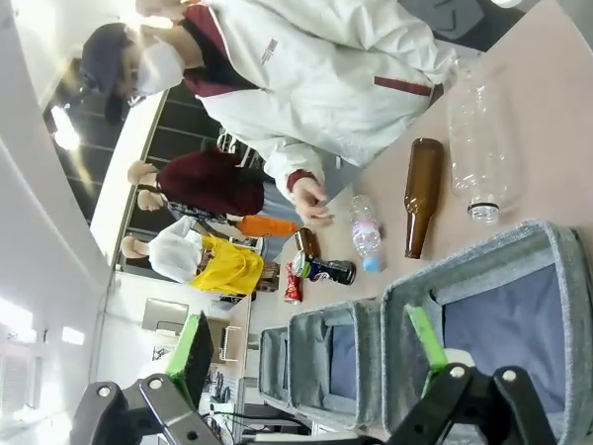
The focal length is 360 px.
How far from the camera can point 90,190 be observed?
182.24 inches

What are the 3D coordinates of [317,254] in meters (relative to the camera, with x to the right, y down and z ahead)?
(0.060, 0.091, 1.012)

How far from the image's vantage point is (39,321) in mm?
2643

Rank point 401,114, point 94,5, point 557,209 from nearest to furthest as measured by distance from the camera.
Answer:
point 557,209
point 401,114
point 94,5

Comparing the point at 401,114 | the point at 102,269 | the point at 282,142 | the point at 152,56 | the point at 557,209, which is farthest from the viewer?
the point at 102,269

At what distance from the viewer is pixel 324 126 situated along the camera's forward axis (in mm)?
810

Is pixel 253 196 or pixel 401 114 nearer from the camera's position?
pixel 401 114

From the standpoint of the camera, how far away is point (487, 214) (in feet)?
1.303

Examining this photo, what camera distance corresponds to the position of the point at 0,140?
1.769m

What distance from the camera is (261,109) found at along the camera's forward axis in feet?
2.647

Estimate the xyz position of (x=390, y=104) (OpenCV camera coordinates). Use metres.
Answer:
(0.208, -0.261, 0.744)

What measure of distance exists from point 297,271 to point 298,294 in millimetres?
339

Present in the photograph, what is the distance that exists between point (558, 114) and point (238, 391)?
7.851 feet

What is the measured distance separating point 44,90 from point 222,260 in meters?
2.507

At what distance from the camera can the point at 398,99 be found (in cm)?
73.9

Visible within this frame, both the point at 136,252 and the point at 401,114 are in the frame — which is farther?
the point at 136,252

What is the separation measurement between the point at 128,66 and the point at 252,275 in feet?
7.290

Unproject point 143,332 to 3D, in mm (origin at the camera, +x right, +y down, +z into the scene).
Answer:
(-2442, 1757, 5202)

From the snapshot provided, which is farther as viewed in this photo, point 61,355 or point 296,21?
point 61,355

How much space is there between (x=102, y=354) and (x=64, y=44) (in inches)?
172.90

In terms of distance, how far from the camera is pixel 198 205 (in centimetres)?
212.7

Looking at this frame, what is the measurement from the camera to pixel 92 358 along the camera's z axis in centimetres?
443.7

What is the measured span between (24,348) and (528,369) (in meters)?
3.383
